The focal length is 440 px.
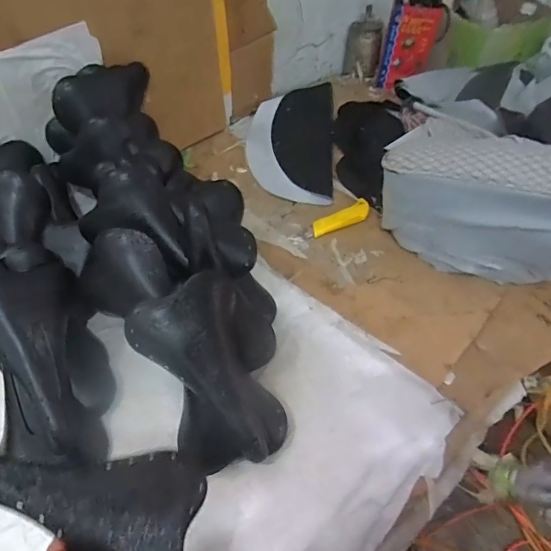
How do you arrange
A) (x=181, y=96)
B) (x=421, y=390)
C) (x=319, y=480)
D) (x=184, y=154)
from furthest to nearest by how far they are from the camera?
(x=184, y=154) > (x=181, y=96) > (x=421, y=390) > (x=319, y=480)

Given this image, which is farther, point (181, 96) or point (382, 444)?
point (181, 96)

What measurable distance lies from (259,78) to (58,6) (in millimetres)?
458

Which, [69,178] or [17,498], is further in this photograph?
[69,178]

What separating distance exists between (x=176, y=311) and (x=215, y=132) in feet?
1.891

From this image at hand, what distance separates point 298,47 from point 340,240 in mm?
571

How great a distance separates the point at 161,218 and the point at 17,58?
36.0 cm

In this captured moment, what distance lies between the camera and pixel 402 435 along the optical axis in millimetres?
626

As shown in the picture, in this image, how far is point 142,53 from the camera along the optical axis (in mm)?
811

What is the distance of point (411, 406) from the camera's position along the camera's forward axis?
645 mm

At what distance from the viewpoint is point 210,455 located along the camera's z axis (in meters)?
0.574

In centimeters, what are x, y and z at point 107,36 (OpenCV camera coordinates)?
(-29.2, -41.4, 76.7)

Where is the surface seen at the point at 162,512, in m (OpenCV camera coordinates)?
(-0.124, 0.261, 0.461)

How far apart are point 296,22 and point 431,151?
1.861 ft

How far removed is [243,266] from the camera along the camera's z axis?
0.673m

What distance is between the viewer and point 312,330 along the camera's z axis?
71.5 cm

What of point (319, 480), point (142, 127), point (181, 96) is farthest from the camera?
point (181, 96)

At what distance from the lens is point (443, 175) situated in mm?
704

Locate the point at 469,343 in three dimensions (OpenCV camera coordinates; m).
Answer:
(0.310, 0.111, 0.707)

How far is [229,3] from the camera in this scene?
86.5 cm

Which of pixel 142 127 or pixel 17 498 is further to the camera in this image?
pixel 142 127

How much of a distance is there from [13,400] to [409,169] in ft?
2.240

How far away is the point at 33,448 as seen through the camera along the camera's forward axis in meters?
0.559
